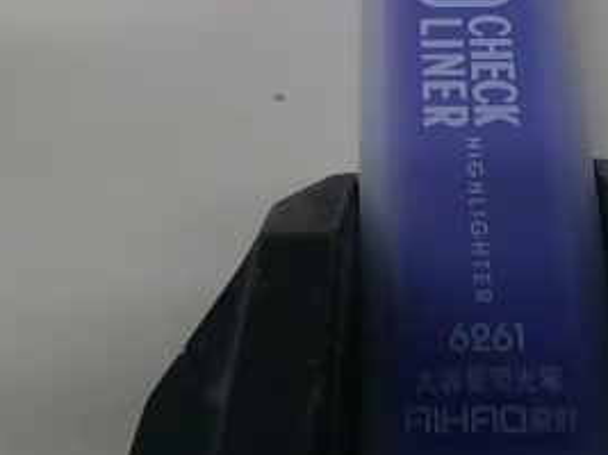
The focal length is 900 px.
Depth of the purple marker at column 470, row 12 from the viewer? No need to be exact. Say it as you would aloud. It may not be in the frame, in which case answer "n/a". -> Ten centimetres.
